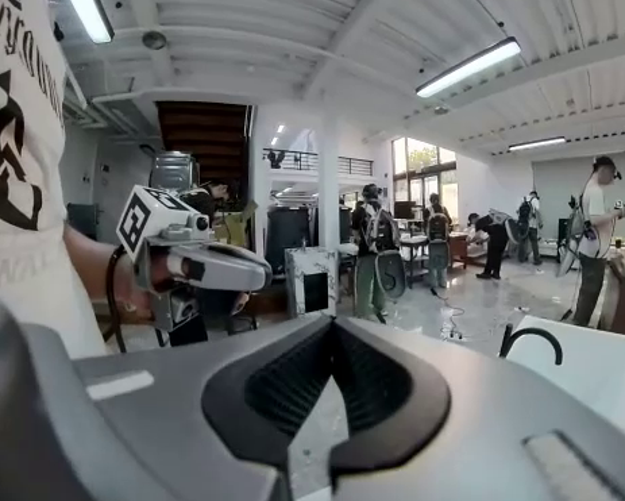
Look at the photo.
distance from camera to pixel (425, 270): 11 feet
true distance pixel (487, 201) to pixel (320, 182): 15 feet
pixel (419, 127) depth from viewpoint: 10 feet
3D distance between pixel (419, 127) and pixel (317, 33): 8 feet
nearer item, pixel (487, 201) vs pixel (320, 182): Pixel (320, 182)
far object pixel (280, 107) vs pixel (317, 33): Pixel (280, 107)
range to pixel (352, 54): 5 feet
